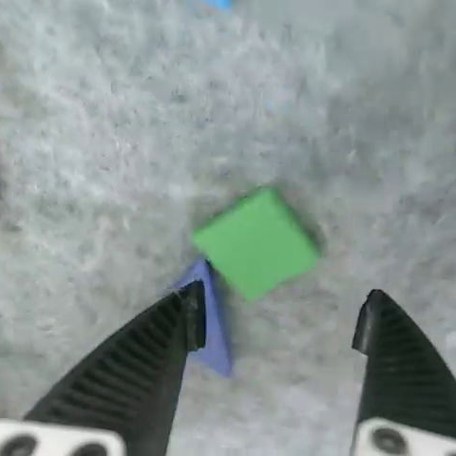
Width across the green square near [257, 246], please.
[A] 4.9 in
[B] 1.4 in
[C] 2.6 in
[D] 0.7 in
[B] 1.4 in
